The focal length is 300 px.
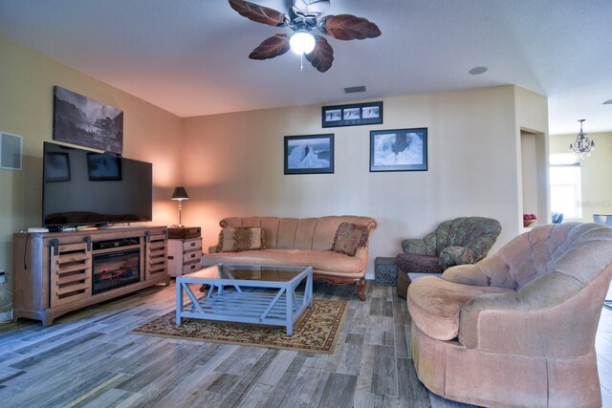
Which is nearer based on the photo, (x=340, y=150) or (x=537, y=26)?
(x=537, y=26)

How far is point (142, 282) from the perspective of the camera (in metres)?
3.54

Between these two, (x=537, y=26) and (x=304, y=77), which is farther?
(x=304, y=77)

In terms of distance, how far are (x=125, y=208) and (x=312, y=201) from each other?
2.47m

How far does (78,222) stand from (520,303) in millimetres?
3694

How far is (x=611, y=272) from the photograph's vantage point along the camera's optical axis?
55.3 inches

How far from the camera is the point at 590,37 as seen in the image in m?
2.78

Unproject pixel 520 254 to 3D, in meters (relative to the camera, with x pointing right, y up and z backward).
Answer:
(1.50, -0.35, -2.09)

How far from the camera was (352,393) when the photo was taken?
5.31 ft

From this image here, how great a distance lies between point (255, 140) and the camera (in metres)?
4.86

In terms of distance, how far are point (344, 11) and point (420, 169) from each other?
7.91 feet

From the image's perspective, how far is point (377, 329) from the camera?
2486mm

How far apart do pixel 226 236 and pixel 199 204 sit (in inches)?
56.5

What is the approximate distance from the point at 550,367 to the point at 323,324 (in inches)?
61.4

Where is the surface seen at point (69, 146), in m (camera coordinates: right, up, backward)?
(-2.42, 0.59, -3.06)

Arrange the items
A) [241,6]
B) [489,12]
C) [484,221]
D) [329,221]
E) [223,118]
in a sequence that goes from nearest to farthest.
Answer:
[241,6]
[489,12]
[484,221]
[329,221]
[223,118]

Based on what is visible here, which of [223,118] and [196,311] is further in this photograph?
[223,118]

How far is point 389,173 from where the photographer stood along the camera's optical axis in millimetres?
4293

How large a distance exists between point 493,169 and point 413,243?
4.86 feet

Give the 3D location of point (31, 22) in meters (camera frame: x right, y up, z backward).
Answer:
(-2.34, 1.54, -2.54)

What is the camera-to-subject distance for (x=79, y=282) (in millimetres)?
2871

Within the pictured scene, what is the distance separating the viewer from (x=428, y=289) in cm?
192

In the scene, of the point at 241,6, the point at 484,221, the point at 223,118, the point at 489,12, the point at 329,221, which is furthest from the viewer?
the point at 223,118
